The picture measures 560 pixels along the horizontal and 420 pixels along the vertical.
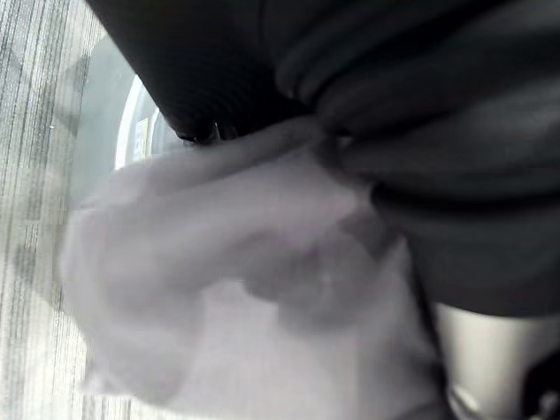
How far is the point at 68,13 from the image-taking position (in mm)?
549

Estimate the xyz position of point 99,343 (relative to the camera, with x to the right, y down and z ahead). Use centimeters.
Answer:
(-6.2, 4.6, 9.3)

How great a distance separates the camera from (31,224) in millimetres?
474

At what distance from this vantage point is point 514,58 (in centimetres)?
3.8

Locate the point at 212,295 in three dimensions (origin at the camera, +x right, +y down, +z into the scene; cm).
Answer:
(-2.2, 2.8, 8.8)

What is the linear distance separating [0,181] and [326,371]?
1.953 feet

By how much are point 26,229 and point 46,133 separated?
0.563 feet

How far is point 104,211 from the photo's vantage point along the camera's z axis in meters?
0.091

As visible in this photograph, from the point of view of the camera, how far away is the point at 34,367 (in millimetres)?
453

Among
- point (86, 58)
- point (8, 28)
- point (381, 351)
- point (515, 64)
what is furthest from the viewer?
point (86, 58)

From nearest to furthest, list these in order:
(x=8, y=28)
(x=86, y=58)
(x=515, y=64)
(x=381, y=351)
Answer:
(x=515, y=64) → (x=381, y=351) → (x=8, y=28) → (x=86, y=58)

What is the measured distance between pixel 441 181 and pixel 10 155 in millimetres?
629

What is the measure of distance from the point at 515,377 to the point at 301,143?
0.080 metres

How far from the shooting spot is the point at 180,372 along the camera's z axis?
0.090 meters

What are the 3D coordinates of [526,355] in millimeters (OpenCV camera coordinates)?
(55, 33, 58)

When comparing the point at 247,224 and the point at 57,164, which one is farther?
the point at 57,164

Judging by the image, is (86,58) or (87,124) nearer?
(87,124)

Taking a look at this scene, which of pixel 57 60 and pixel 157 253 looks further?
pixel 57 60

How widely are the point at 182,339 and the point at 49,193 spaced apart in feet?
1.835

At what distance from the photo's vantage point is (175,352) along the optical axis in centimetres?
9.0

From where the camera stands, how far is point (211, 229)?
8.5 cm

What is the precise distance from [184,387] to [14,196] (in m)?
0.554

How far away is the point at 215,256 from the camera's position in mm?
87
